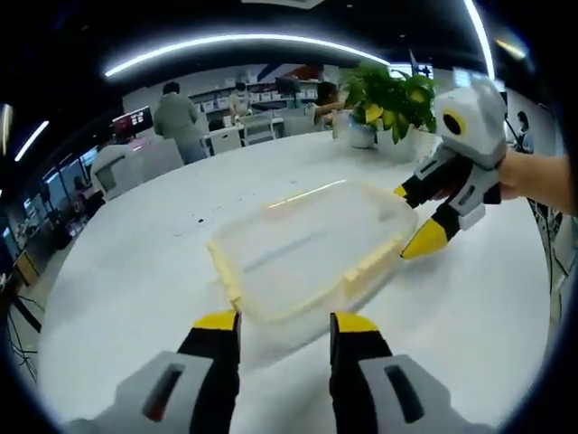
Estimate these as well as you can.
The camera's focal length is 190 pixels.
The range from the camera to the surface at (290, 112) is 70.0 inches.
Along the camera's viewing axis, the person located at (176, 113) is 65.6 inches out.
Seen from the camera, the white table located at (135, 271) lies at a depth of 8.9 inches.
The white table located at (135, 271) lies at a distance from the person located at (176, 113) of about 88.0 inches.
